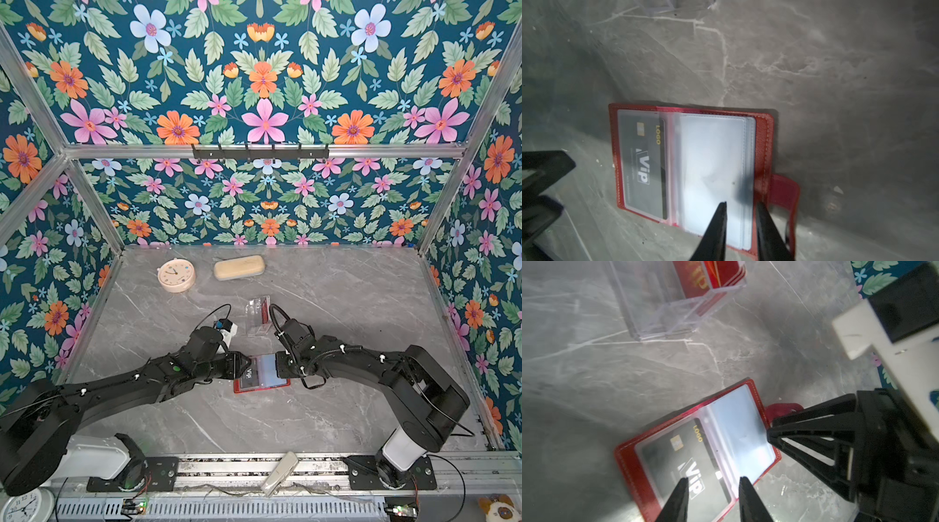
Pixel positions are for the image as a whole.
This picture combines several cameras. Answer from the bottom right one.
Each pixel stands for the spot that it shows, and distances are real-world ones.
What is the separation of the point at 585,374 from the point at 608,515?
10.3 centimetres

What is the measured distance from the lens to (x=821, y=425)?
0.442 ft

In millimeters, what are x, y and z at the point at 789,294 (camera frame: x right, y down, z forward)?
(107, -168, 306)

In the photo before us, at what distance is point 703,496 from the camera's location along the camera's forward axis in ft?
0.494

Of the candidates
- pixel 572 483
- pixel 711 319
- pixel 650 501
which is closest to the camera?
pixel 572 483

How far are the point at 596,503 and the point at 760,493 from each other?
0.551 feet

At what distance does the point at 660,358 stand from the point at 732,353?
3.56 inches

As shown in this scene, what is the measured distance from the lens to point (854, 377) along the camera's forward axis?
1.374 feet

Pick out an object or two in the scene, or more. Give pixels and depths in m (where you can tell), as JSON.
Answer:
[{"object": "clear acrylic stand", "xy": [658, 310]}, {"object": "dark credit card", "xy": [669, 456], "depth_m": 0.139}]

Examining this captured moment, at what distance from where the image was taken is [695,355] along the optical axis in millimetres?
172

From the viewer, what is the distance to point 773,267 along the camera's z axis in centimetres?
28.9

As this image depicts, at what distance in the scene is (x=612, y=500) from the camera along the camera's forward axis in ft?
0.363

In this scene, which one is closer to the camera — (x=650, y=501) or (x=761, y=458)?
(x=650, y=501)

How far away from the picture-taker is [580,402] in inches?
4.32

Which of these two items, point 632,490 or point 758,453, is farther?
point 758,453

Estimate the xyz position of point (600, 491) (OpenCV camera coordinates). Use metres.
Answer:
(-0.098, 0.070, 0.108)

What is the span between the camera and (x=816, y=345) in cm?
33.4

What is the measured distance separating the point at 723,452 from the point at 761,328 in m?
0.177
